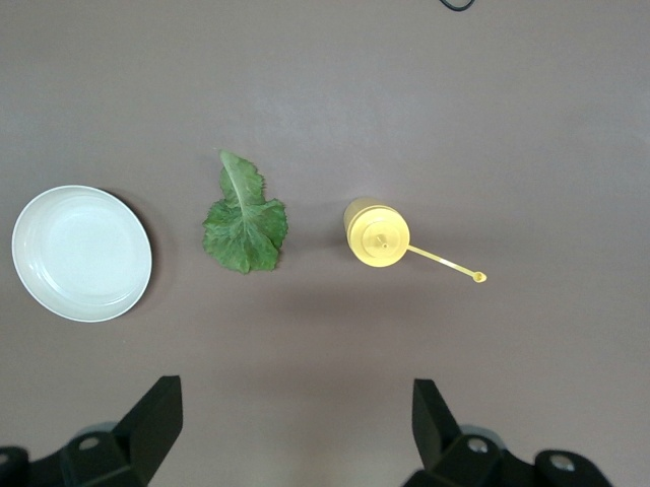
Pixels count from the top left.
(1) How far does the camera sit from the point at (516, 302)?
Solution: 57.8 cm
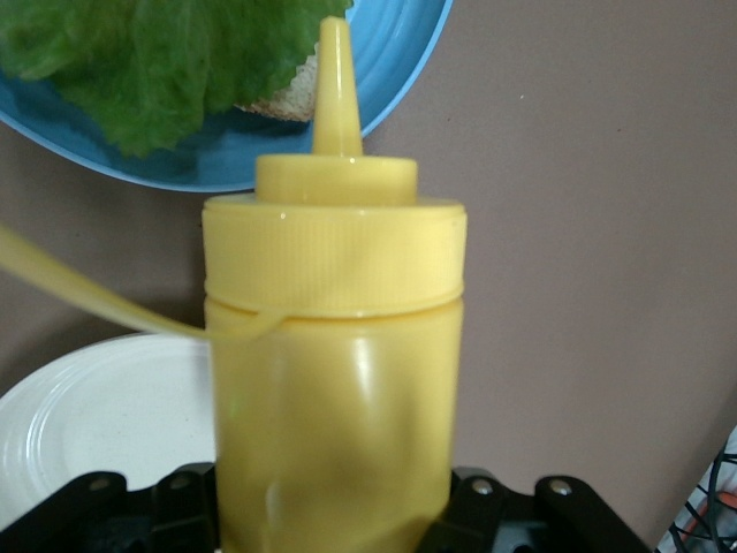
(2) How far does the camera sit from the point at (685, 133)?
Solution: 25.5 cm
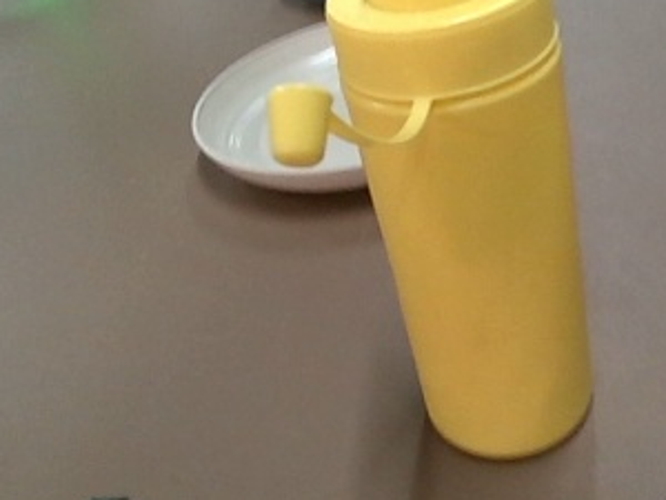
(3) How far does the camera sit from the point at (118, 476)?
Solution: 34.0 cm
